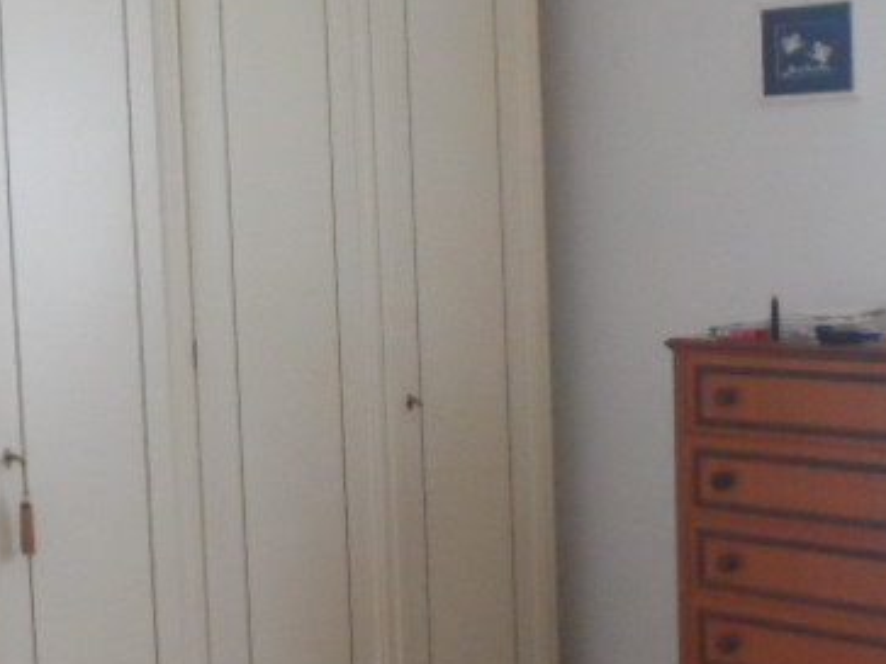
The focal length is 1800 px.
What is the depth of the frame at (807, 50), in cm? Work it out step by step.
Edge pixels: (807, 2), (807, 97)
True size: about 18.9 cm
Apparent size = 97 - 2 = 95 px
Distance = focal length * true size / apparent size = 1800 * 18.9 / 95 = 358.1 cm
